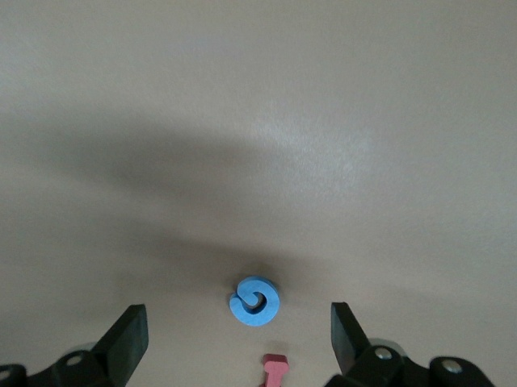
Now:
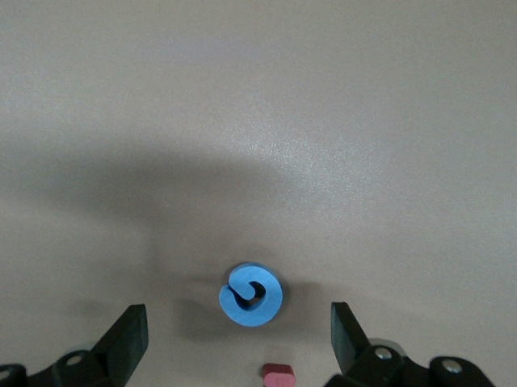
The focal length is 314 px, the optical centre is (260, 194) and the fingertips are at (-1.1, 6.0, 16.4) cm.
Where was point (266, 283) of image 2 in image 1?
[267, 293]
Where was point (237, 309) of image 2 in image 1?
[243, 312]
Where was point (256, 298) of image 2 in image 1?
[259, 305]
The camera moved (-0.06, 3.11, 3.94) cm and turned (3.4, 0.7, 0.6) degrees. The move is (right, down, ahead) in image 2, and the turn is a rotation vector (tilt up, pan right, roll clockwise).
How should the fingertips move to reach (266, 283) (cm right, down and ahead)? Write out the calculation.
In image 1: (267, 293)
Lens distortion: small
Without the rotation = (267, 293) rotated by (-3.4, -0.7, -0.6) degrees = (264, 314)
Shift in y = 314 − 283 = 31 px
Pixels from centre = 314 − 194 = 120 px
Depth = (focal length × move down − pixels from centre × move ahead) ÷ shift = (314 × 3.11 − 120 × 3.94) ÷ 31 = (976.54 − 472.8) ÷ 31 = 503.74 ÷ 31 = 16.2 cm
Right of the camera = (x − centre x) × depth ÷ focal length = (266 − 260) × 16.2 ÷ 314 = 0.3 cm
Down from the camera = (y − centre y) × depth ÷ focal length = (283 − 194) × 16.2 ÷ 314 = 4.6 cm
From the fingertips = (right, down, depth) − fingertips = (0.3, 4.6, 16.2) − (-1.1, 6.0, 16.4) = (1.4, -1.4, -0.2) cm
Between the fingers? maybe
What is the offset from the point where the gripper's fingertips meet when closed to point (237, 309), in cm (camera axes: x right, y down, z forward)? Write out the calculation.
In image 1: (243, 312)
Lens distortion: small
Without the rotation = (243, 312) rotated by (-3.4, -0.7, -0.6) degrees = (240, 334)
Shift in y = 334 − 309 = 25 px
Pixels from centre = 334 − 194 = 140 px
Depth = (focal length × move down − pixels from centre × move ahead) ÷ shift = (314 × 3.11 − 140 × 3.94) ÷ 25 = (976.54 − 551.6) ÷ 25 = 424.94 ÷ 25 = 17.0 cm
Right of the camera = (x − centre x) × depth ÷ focal length = (237 − 260) × 17.0 ÷ 314 = -1.2 cm
Down from the camera = (y − centre y) × depth ÷ focal length = (309 − 194) × 17.0 ÷ 314 = 6.2 cm
From the fingertips = (right, down, depth) − fingertips = (-1.2, 6.2, 17.0) − (-1.1, 6.0, 16.4) = (-0.1, 0.2, 0.6) cm
Between the fingers? maybe
